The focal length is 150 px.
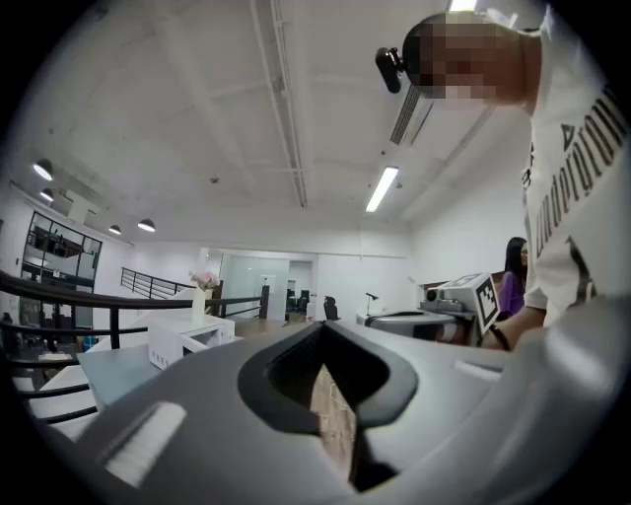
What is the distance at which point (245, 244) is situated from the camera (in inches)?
144.94

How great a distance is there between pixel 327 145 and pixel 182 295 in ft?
13.42

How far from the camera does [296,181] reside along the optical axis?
302.9 cm

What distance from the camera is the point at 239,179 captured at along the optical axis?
120.89 inches

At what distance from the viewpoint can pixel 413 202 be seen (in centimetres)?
302.1

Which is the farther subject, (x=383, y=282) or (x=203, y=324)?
(x=383, y=282)

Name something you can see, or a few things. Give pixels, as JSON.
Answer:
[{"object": "microwave", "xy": [187, 341]}]

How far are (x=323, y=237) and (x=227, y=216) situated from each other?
2.84 m

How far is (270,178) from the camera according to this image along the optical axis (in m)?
3.08

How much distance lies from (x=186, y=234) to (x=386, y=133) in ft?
18.48

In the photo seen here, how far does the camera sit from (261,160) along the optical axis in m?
2.56

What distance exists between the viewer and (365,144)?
2.04m

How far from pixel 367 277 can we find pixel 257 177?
3.50 metres

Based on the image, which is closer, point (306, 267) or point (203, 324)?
point (203, 324)

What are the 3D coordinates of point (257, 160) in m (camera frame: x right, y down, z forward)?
(-1.197, -1.799, 2.559)

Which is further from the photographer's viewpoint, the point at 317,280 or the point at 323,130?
the point at 317,280

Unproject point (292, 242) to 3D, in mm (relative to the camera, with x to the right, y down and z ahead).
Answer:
(-649, -218, 3673)

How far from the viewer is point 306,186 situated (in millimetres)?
3090
